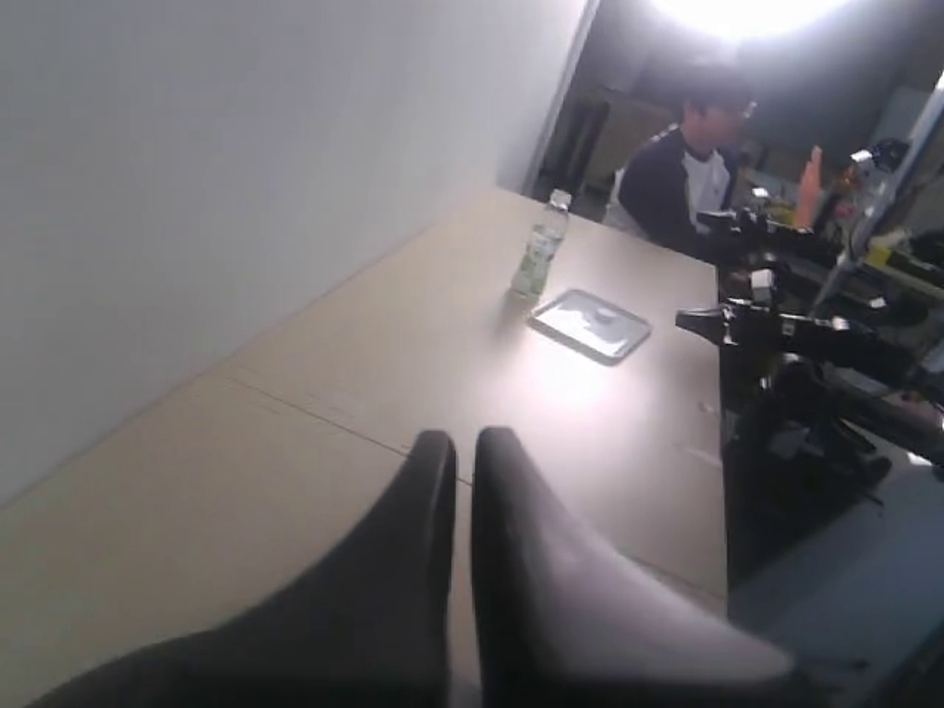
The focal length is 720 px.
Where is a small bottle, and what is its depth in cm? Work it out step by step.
Pixel: (549, 232)
Edges: (524, 293), (564, 192)
Apparent size = sqrt((564 - 524)^2 + (293 - 192)^2) = 109 px
Actual size ≈ 20.5 cm
Depth = focal length * actual size / apparent size = 720 * 20.5 / 109 = 135.4 cm
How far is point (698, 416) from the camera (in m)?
1.156
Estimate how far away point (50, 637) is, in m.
0.575
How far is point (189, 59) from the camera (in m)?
0.632
